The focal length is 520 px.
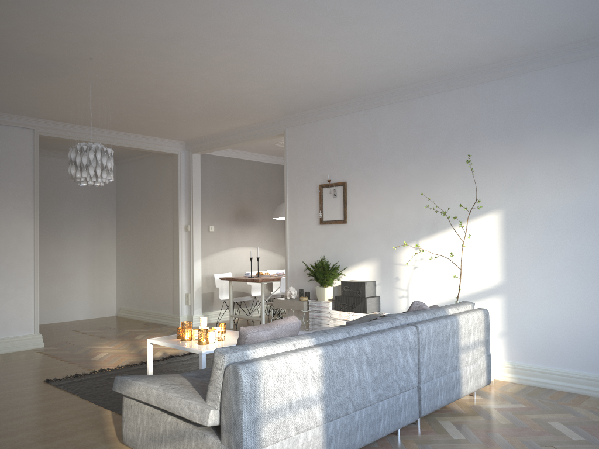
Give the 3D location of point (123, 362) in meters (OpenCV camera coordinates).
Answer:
(-1.84, 1.36, 5.43)

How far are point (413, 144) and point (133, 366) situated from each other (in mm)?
3600

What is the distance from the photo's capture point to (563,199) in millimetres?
4250

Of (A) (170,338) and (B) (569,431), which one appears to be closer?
(B) (569,431)

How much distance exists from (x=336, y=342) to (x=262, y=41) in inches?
96.4

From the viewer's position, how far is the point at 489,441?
3.16 m

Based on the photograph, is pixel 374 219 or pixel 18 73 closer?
pixel 18 73

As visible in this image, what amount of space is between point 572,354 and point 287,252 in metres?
3.32

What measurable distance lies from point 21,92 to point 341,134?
11.0ft

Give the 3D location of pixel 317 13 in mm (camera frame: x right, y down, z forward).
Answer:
(121, -1490, 3518)

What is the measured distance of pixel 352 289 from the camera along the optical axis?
5478 mm

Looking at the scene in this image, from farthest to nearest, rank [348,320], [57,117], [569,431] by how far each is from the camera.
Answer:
1. [57,117]
2. [348,320]
3. [569,431]

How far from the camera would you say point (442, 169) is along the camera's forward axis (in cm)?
500

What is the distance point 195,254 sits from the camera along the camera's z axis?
25.7 ft

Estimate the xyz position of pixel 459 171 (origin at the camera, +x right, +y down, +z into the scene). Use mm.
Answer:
(1505, -575, 4878)

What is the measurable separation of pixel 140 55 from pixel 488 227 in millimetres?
3354

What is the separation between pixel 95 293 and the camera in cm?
888

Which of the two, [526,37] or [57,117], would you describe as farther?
[57,117]

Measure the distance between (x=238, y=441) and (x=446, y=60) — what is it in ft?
11.8

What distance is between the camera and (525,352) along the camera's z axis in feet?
14.6

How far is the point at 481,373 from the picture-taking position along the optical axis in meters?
3.95

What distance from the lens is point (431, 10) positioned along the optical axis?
3504 millimetres

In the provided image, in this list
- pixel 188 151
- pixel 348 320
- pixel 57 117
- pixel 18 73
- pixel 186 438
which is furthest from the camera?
pixel 188 151
